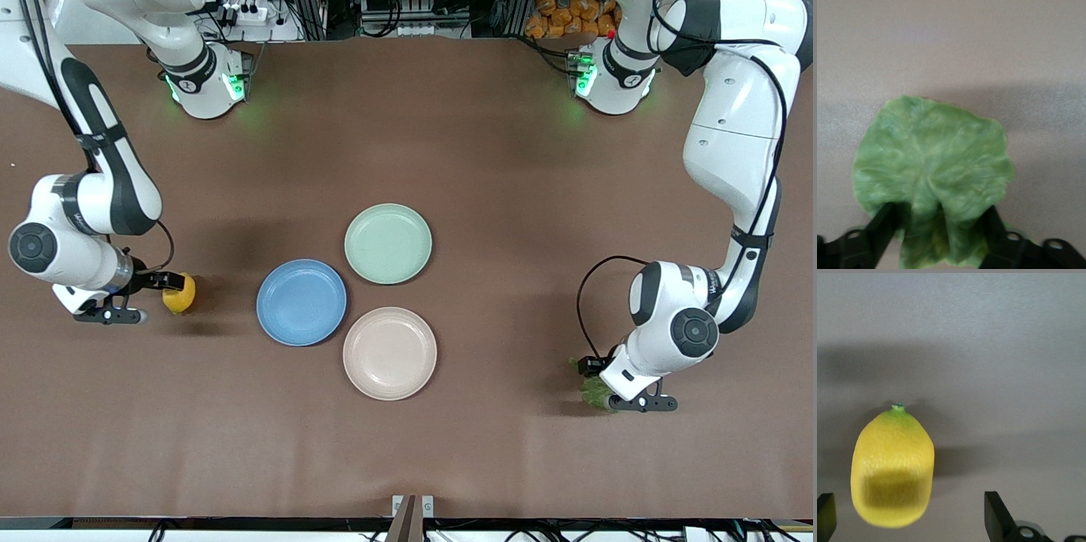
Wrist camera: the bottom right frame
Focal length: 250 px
Query: Which way, up or down in the wrist camera picture, should the jaws move so they point straight at the lemon near <892, 469>?
Result: up
Query: What's the horizontal offset of the lemon near <892, 469> from the tool tip in this view (cm)? Digits only. Count left as positive.
Result: 1.1
Query: Along the viewing direction, how far away is the lemon near <892, 469> (cm)? Digits only.
Result: 15.5
